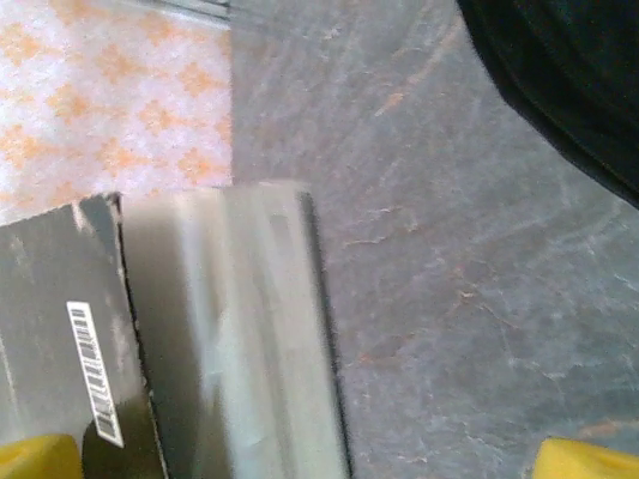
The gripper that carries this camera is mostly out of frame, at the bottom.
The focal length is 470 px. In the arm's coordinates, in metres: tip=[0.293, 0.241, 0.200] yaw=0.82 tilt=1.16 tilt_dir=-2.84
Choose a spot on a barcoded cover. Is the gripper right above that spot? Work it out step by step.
Barcoded cover: pixel (38, 349)
Where the gripper would land: right of the picture
Offset right in the picture: about -0.030 m
Offset up in the picture: about 0.022 m
Picture right, in the arm's axes = (cos(yaw), sin(yaw)) = (cos(0.82), sin(0.82)) = (0.682, 0.731)
Picture up, in the arm's axes = (-sin(yaw), cos(yaw)) = (-0.731, 0.682)
Move = offset right * picture right + offset up * picture up = -0.030 * (0.682, 0.731) + 0.022 * (-0.731, 0.682) = (-0.037, -0.007) m
New position = tip + move = (0.293, 0.241) + (-0.037, -0.007) = (0.256, 0.234) m
Length of the move = sqrt((-0.037)^2 + (-0.007)^2) = 0.038 m
Lined up (within 0.02 m)? 0.038 >= 0.02, so no
